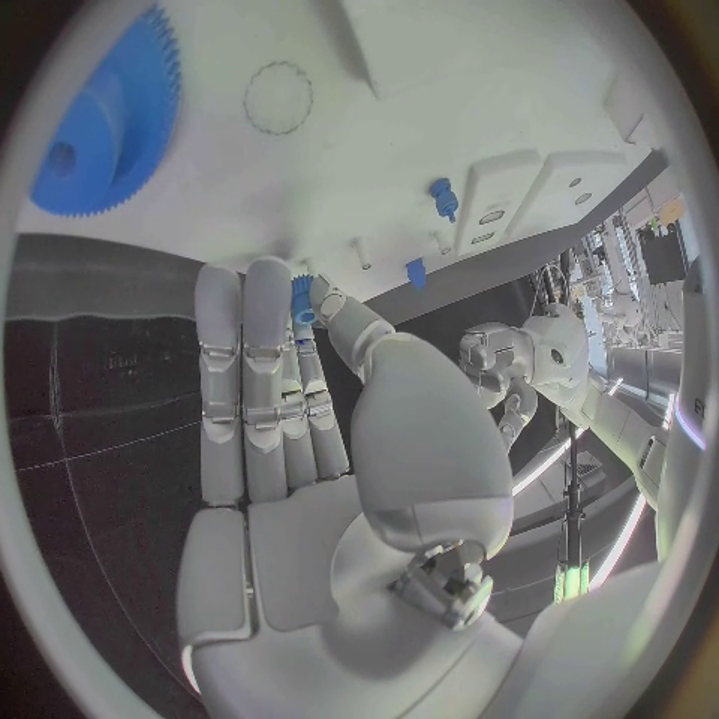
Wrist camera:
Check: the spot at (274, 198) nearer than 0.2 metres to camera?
Yes.

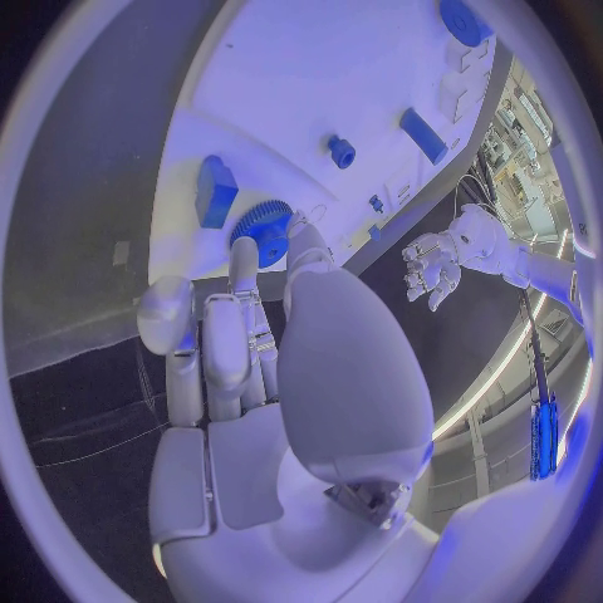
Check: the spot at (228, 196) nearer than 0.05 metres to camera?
No.

